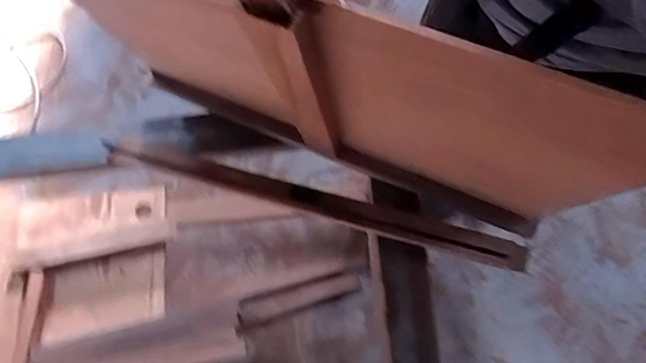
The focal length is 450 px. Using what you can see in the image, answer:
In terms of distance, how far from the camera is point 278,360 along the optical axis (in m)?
1.236

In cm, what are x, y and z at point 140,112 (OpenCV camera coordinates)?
(-52.4, -19.7, 129.5)

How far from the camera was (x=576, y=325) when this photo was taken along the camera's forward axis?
3.647ft

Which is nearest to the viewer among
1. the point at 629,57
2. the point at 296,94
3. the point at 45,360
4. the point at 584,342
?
the point at 296,94

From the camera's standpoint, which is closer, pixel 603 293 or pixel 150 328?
pixel 150 328

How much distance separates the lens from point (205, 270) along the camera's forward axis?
1.281 metres

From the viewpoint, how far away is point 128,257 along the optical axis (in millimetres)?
1062

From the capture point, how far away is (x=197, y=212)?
3.591 feet

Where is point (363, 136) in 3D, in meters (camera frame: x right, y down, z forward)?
(0.039, -0.044, 0.436)

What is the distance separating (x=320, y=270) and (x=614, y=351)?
75.2 centimetres

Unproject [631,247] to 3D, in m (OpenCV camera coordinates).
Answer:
(0.798, 0.170, 1.153)

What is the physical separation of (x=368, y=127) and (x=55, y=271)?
3.139 feet

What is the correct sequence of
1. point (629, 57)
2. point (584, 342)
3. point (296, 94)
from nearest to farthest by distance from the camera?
point (296, 94), point (629, 57), point (584, 342)

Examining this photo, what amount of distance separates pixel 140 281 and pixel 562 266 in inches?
41.32

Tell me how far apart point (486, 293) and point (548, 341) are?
0.589 feet

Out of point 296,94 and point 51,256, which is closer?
point 296,94

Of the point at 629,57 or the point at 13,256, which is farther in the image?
the point at 13,256

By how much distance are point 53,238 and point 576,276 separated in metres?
1.293

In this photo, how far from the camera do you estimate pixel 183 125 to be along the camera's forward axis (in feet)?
1.915

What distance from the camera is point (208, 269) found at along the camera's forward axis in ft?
4.203

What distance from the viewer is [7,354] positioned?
3.402ft

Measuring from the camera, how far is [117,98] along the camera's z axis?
1407 millimetres

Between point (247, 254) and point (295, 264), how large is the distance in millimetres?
145
